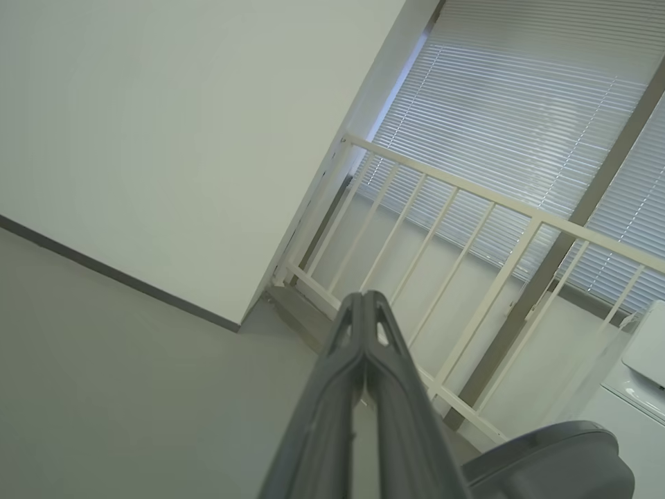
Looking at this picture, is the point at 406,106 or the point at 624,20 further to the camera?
the point at 406,106

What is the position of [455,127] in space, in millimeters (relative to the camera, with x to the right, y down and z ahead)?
(498, -497, 1310)

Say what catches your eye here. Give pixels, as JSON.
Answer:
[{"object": "white railing", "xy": [495, 198]}]

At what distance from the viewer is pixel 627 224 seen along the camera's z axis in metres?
0.915

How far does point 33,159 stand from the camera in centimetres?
121.2

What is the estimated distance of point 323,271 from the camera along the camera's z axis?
1586 mm

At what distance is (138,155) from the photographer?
1198 mm

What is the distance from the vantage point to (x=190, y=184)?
121.1 cm

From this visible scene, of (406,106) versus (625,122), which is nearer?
(625,122)

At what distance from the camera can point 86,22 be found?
3.682ft

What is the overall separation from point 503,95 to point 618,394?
1.200m

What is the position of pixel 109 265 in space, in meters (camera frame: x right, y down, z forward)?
(-0.781, 0.054, 1.271)

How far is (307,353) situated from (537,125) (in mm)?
1241

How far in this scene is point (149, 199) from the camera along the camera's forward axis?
4.017 feet

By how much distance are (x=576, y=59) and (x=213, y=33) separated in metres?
1.254

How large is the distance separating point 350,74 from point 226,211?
638 millimetres

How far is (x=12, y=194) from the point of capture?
48.67 inches
